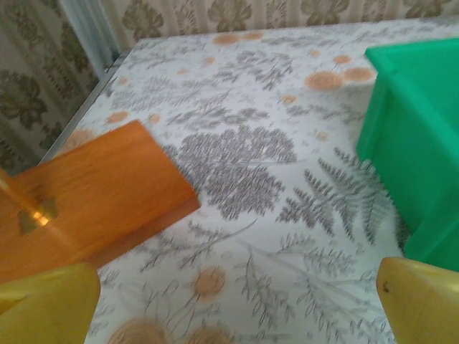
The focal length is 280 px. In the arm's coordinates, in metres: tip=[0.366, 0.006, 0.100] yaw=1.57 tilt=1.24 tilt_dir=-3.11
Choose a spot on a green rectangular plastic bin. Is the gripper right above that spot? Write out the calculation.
Green rectangular plastic bin: at (416, 143)
Going straight down, the gripper lands at: (252, 341)
Gap right in the picture ≈ 0.103 m
Gap up in the picture ≈ 0.083 m
Picture right, in the arm's axes = (cos(yaw), sin(yaw)) = (cos(1.57), sin(1.57)) = (0.001, 1.000)
Picture up, in the arm's axes = (-sin(yaw), cos(yaw)) = (-1.000, 0.001)
Move = gap right · picture right + gap up · picture up = 0.103 · (0.001, 1.000) + 0.083 · (-1.000, 0.001) = (-0.083, 0.103) m
Target = tip + move = (0.366, 0.006) + (-0.083, 0.103) = (0.283, 0.109) m
Length of the move = √((-0.083)² + 0.103²) = 0.132 m
Lined up (within 0.02 m)? 0.132 ≥ 0.02, so no
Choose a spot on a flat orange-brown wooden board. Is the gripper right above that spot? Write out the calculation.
Flat orange-brown wooden board: at (94, 194)
Going straight down, the gripper lands at: (252, 341)
Gap right in the picture ≈ -0.117 m
Gap up in the picture ≈ 0.099 m
Picture right, in the arm's axes = (cos(yaw), sin(yaw)) = (cos(1.57), sin(1.57)) = (0.001, 1.000)
Picture up, in the arm's axes = (-sin(yaw), cos(yaw)) = (-1.000, 0.001)
Move = gap right · picture right + gap up · picture up = -0.117 · (0.001, 1.000) + 0.099 · (-1.000, 0.001) = (-0.099, -0.117) m
Target = tip + move = (0.366, 0.006) + (-0.099, -0.117) = (0.267, -0.111) m
Length of the move = √((-0.099)² + (-0.117)²) = 0.153 m
Lined up (within 0.02 m)? 0.153 ≥ 0.02, so no
